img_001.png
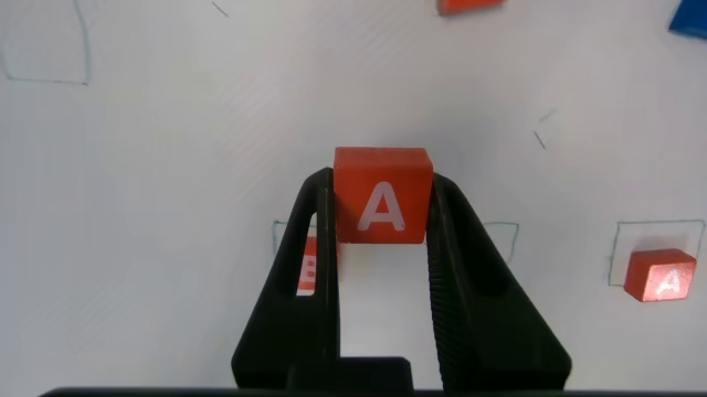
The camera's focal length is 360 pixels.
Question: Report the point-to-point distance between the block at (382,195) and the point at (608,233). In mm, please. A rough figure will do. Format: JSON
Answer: {"estimate_mm": 194}

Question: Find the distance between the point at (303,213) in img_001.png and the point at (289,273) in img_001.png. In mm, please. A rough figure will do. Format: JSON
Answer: {"estimate_mm": 22}

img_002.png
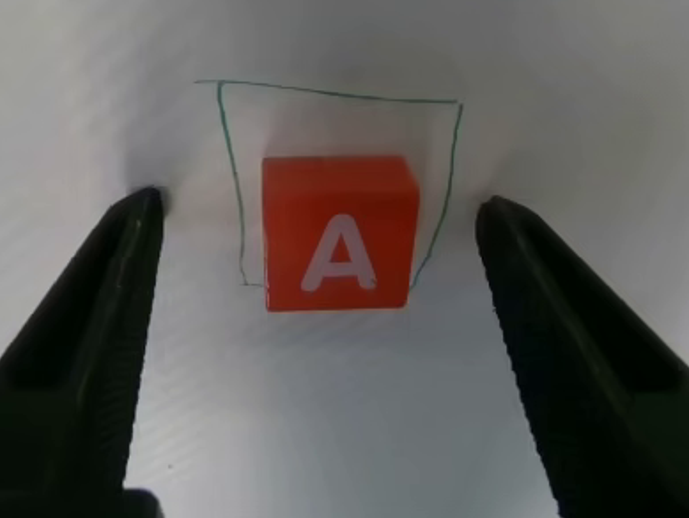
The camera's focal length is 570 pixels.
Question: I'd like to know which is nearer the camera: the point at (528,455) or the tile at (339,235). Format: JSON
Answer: {"estimate": "tile at (339,235)"}

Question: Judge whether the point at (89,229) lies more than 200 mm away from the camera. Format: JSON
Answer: {"estimate": false}

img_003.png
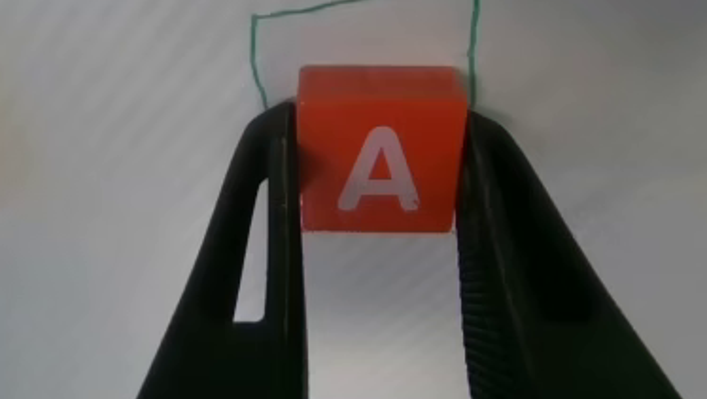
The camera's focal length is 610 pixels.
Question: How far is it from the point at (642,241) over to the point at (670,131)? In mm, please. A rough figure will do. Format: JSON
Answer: {"estimate_mm": 28}

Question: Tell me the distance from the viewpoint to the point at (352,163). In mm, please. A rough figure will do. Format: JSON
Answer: {"estimate_mm": 110}

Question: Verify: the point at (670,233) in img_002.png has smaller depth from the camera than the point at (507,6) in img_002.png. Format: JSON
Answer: {"estimate": false}

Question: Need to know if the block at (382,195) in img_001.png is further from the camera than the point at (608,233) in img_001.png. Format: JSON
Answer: {"estimate": false}

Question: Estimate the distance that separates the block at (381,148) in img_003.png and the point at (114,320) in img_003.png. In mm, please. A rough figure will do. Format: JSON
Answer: {"estimate_mm": 86}

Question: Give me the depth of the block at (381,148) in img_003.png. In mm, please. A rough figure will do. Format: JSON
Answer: {"estimate_mm": 108}

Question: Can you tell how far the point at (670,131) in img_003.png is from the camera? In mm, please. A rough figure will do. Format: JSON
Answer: {"estimate_mm": 126}

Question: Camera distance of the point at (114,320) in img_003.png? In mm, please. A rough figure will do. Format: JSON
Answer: {"estimate_mm": 150}

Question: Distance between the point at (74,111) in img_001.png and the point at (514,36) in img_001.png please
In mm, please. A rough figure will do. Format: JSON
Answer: {"estimate_mm": 237}

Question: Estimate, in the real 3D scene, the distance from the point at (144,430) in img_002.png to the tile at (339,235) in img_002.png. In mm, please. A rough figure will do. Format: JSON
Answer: {"estimate_mm": 89}

